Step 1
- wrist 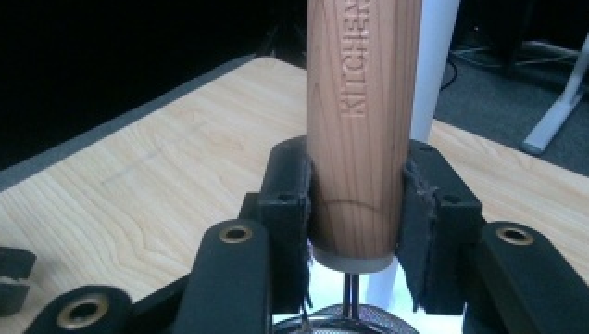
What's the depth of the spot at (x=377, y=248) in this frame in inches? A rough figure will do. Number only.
4

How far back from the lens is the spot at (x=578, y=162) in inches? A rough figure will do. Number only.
50

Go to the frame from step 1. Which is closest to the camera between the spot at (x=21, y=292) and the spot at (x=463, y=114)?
spot at (x=21, y=292)

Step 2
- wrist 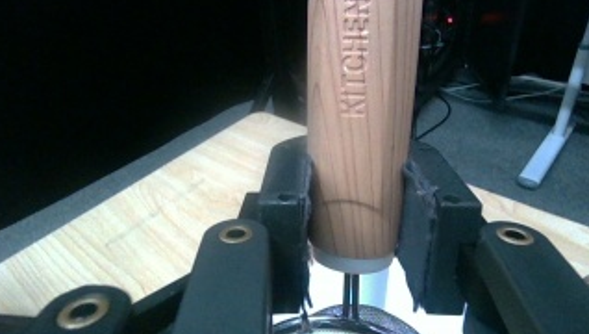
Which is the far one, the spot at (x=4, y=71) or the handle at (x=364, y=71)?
spot at (x=4, y=71)

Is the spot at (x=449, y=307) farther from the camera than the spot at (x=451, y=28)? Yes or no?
no

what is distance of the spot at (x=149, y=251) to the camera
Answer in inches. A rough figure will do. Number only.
19

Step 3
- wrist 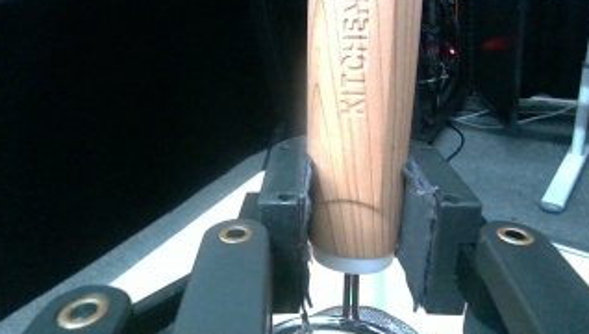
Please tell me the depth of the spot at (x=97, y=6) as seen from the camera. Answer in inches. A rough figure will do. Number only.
41

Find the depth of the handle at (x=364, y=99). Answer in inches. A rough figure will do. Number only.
3

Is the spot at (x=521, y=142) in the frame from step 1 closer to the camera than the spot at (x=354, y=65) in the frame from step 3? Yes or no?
no

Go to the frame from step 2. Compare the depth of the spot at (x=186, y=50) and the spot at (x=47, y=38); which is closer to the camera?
spot at (x=47, y=38)

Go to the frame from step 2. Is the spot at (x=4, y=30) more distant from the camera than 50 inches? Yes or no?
no

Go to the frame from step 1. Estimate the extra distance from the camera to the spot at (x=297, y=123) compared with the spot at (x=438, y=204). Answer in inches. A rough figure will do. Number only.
18

